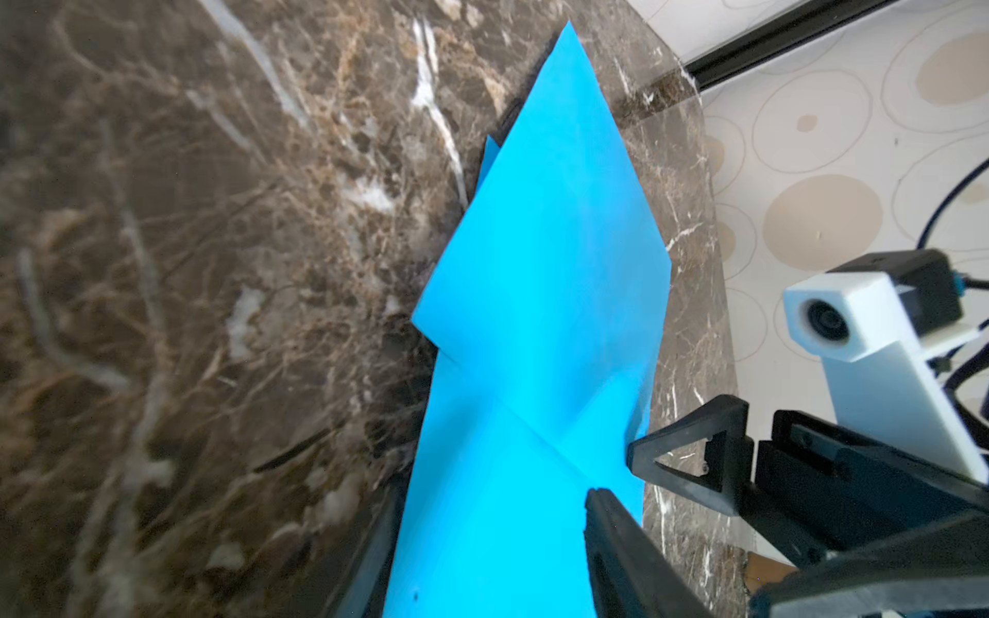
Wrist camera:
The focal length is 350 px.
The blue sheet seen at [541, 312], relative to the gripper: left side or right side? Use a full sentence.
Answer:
For alignment with the blue sheet seen at [541, 312], the direction of travel is right.
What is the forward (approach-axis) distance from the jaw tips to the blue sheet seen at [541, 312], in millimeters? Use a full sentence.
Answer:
Ignoring sideways offset, the blue sheet seen at [541, 312] is ahead of the fingertips along the tool axis by 76 mm.
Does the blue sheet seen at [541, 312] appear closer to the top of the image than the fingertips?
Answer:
Yes.
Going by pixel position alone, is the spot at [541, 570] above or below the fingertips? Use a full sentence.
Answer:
The spot at [541, 570] appears below the fingertips in the picture.
